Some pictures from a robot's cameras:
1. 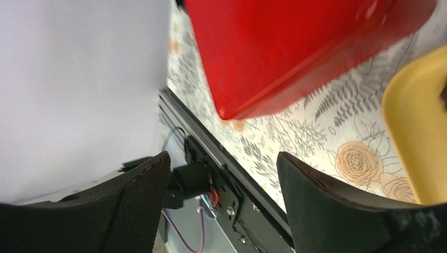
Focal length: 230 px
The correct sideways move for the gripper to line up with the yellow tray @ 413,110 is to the right.
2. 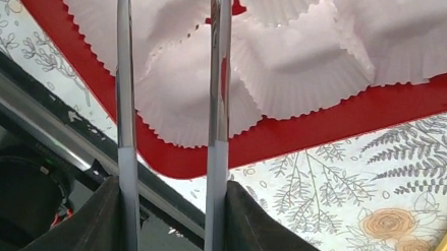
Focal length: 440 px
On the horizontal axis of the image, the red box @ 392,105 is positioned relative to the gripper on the right.
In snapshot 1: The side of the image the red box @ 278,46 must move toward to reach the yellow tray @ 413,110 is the right.
